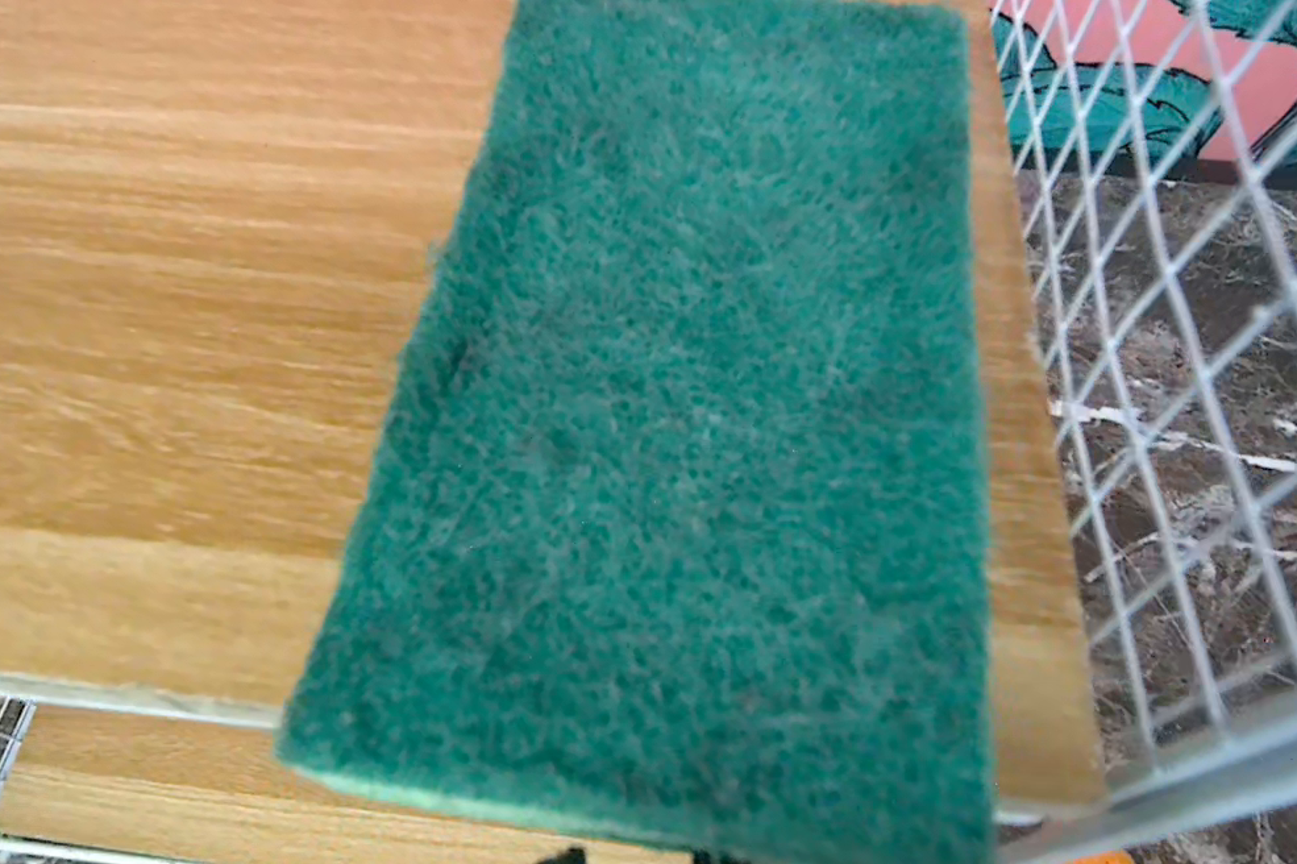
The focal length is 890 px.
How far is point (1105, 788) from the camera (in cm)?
10.0
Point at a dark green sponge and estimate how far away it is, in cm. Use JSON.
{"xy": [691, 426], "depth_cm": 10.1}
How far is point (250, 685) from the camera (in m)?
0.109
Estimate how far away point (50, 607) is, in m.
0.115
